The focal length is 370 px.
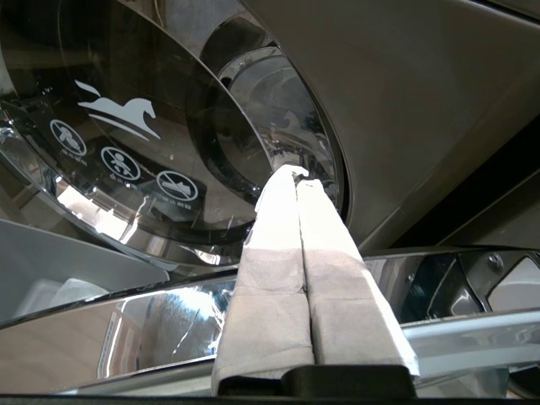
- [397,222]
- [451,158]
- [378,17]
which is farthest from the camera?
[397,222]

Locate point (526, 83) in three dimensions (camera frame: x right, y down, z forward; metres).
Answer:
(0.134, -0.062, 0.194)

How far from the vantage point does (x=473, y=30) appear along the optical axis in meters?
0.178

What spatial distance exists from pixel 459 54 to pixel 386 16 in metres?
0.043

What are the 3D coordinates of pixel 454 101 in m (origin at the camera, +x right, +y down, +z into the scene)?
(0.106, -0.058, 0.213)

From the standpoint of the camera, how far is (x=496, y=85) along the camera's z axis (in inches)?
7.81

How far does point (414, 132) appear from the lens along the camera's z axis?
241 mm

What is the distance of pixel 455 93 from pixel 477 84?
1.1 centimetres

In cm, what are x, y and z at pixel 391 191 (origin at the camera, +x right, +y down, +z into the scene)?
(9.8, -0.9, 29.8)

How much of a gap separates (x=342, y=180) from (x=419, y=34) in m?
0.138

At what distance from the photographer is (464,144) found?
24.1 centimetres

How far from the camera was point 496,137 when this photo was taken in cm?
23.8

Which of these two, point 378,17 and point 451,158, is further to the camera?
point 451,158

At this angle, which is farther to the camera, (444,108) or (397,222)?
(397,222)

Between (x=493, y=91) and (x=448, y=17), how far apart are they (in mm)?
53

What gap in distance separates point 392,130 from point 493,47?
75 millimetres

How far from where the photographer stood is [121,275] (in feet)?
2.155

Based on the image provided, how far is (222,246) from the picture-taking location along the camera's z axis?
49.6 centimetres

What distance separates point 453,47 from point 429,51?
0.011 metres

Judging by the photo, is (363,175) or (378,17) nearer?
(378,17)

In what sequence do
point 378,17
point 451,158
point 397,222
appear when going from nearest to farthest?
point 378,17, point 451,158, point 397,222

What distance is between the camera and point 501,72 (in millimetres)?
192

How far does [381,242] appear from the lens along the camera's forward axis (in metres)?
0.377
